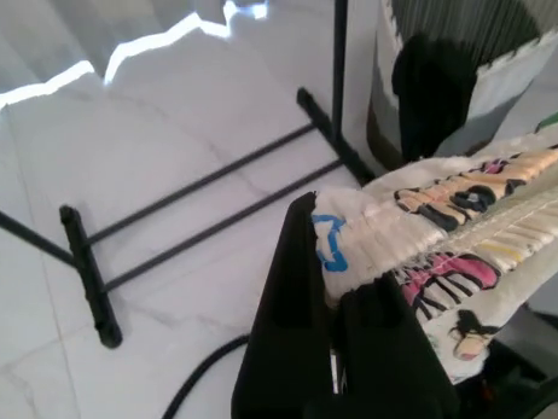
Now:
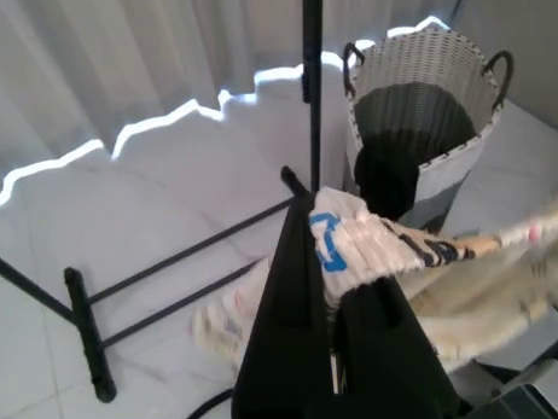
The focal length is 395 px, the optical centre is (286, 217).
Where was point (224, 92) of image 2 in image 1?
[229, 3]
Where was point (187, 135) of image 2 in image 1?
[189, 56]
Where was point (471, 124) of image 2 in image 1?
[535, 23]
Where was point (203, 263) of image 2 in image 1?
[211, 199]
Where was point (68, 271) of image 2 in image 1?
[64, 209]
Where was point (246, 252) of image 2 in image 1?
[259, 187]
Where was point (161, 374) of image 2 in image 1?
[169, 319]
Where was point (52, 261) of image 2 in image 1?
[46, 198]
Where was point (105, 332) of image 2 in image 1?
[107, 275]
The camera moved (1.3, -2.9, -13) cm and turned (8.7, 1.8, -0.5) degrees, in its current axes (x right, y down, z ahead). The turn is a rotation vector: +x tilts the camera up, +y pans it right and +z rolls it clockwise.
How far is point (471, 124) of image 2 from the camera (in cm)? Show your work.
In image 1: (535, 23)
Lens distortion: small
Without the rotation = (535, 23) rotated by (-8.7, -1.8, 0.5) degrees = (506, 97)
Parallax in x = 506 - 471 = 35 px
Pixels from centre = 506 - 286 = 220 px
Depth = (focal length * move right - pixels from centre * move ahead) / parallax = (395 * 1.3 - 220 * (-13)) / 35 = (513.5 - (-2860)) / 35 = 3373.5 / 35 = 96.4 cm
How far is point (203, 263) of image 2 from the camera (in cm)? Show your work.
In image 1: (211, 199)
Lens distortion: small
Without the rotation = (211, 199) rotated by (-8.7, -1.8, 0.5) degrees = (198, 259)
Parallax in x = 198 - 203 = -5 px, too small to triangulate
Depth by eye: about 114.0 cm
